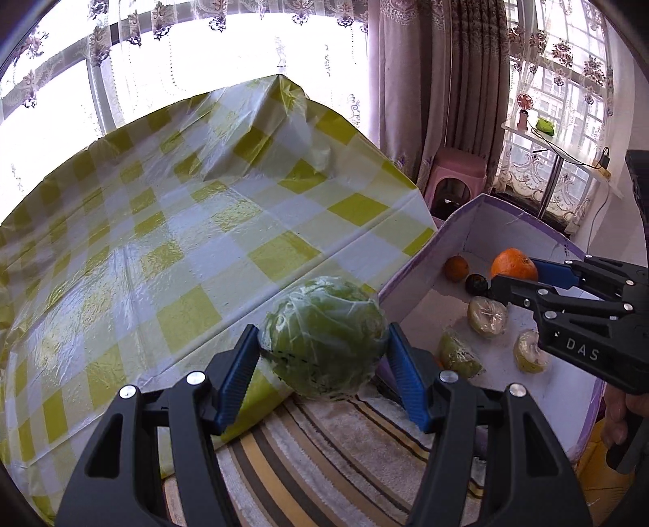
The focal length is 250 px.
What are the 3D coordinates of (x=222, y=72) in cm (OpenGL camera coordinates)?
(-29.0, 55.6, -50.9)

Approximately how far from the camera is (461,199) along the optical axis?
1356mm

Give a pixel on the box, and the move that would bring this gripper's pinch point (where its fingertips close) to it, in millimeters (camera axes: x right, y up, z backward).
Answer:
(410, 267), offset (80, 34, -91)

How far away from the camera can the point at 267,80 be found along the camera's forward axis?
33.2 cm

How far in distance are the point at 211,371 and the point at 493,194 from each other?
192.3cm

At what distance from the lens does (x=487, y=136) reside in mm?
1070

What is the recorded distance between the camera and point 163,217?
0.33 meters

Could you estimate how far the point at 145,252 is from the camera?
10.68 inches

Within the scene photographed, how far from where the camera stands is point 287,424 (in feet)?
0.49

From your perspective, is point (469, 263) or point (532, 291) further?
point (469, 263)

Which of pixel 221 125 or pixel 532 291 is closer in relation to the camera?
pixel 532 291

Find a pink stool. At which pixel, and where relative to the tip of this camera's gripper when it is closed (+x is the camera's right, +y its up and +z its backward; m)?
(458,174), offset (0.625, 0.465, -0.851)

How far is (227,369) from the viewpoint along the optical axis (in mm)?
81

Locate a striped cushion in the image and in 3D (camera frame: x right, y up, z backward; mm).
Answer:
[324,458], at (1, -120, -123)

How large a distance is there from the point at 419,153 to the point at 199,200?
3.295 ft

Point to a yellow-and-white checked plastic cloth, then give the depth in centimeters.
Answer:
[162, 226], 31.0 centimeters

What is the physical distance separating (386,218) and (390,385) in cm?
18.4

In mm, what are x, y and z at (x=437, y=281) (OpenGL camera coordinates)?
(172, -21, -350)

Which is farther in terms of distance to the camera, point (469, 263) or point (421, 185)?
point (421, 185)

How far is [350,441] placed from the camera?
0.13m

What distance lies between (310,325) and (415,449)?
12.3 cm
